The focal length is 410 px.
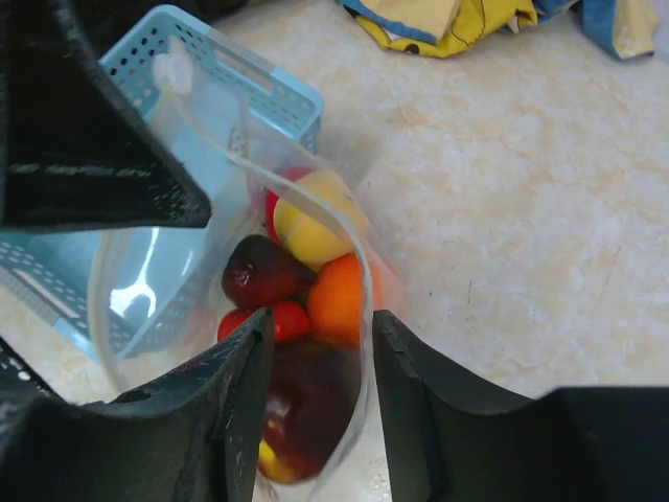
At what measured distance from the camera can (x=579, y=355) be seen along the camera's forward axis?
0.393 meters

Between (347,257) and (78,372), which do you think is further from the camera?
(78,372)

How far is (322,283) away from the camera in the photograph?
27.7cm

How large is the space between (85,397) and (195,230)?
7.56 inches

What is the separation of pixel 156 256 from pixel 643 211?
514mm

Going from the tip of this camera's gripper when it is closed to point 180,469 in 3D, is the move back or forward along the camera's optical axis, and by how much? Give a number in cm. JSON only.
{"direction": "back", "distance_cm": 9.2}

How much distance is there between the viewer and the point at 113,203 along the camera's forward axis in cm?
15.8

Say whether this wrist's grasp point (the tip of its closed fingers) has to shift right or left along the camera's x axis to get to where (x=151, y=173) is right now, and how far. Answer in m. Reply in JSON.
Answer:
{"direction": "left", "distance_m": 0.070}

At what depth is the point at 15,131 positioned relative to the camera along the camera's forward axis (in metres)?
0.127

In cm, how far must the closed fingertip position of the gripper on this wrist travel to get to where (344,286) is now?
12.2

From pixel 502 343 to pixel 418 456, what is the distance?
363 millimetres

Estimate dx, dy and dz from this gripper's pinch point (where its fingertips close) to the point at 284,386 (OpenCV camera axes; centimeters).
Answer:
(-2.1, 4.6, 5.7)

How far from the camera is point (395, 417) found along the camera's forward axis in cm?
9.3

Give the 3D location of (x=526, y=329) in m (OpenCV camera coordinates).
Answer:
(0.188, 0.074, 0.400)

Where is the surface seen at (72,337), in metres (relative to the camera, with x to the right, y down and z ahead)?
(-0.207, 0.066, 0.321)

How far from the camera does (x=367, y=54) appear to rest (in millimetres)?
486

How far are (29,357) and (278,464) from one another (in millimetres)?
337

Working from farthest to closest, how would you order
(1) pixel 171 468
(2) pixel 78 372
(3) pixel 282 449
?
1. (2) pixel 78 372
2. (3) pixel 282 449
3. (1) pixel 171 468

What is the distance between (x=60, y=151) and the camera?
0.454 ft

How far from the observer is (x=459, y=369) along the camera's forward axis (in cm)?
8.5

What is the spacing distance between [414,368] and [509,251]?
37.3cm

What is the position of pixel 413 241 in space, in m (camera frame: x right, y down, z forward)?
(0.082, -0.014, 0.425)

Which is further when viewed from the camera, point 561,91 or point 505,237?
point 561,91

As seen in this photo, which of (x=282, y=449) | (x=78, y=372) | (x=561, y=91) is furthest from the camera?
(x=561, y=91)

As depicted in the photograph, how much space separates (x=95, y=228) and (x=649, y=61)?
0.605 m

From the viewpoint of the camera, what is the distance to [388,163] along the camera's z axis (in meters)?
0.449
